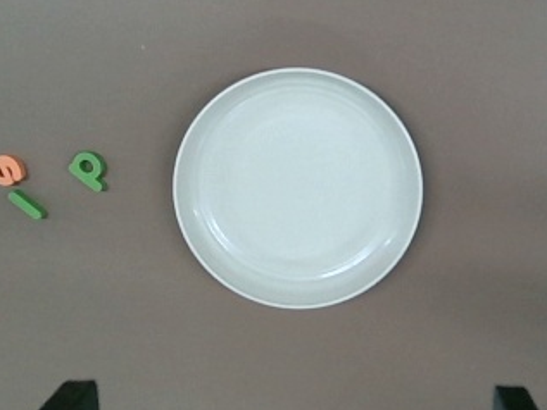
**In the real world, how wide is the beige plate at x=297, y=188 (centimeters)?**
Best guess: 20 cm.

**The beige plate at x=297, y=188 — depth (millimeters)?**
It's about 551 mm away.

